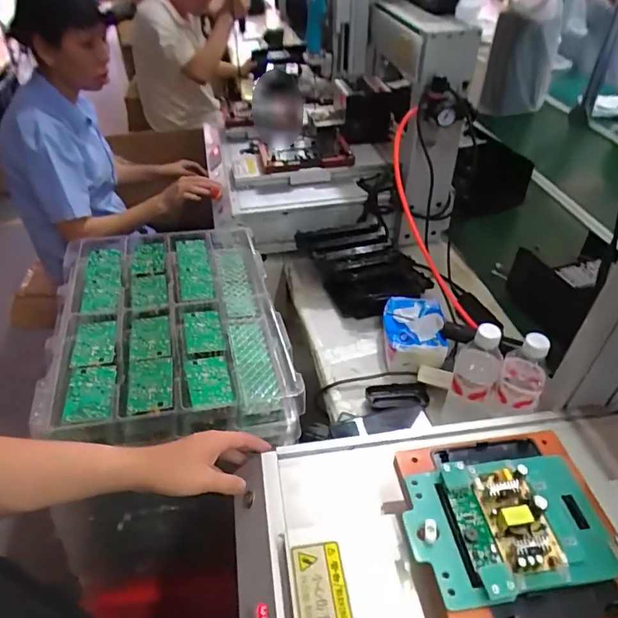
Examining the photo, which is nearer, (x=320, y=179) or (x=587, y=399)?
(x=587, y=399)

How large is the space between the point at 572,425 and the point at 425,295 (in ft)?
1.395

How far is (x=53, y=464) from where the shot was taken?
0.475m

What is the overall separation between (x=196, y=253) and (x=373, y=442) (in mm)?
536

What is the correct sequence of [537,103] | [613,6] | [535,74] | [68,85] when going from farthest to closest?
[537,103] > [535,74] > [613,6] > [68,85]

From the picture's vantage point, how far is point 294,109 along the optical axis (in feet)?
4.356

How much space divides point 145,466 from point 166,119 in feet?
5.892

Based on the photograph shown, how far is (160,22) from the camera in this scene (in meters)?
1.879

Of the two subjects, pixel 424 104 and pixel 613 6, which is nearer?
pixel 424 104

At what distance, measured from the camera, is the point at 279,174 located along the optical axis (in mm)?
1148

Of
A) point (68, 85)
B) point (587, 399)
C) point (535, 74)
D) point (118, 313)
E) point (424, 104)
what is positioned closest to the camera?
point (587, 399)

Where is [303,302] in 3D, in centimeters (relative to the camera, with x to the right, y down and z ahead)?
(-1.2, -1.5, 108.8)

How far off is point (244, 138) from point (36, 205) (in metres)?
0.564

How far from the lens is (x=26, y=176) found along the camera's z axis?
1.162 m

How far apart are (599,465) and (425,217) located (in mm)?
674

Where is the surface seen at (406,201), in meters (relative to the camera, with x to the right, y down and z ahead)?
(0.215, -0.237, 1.066)

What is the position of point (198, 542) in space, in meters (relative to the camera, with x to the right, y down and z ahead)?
(-0.175, 0.367, 0.761)

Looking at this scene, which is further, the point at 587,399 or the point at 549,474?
the point at 587,399

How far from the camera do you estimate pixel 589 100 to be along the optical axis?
1.719m

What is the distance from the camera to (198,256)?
95.9 cm

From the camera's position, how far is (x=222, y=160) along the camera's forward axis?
128.0cm

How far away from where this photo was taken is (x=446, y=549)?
47.9 cm

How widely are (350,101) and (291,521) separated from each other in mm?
1076
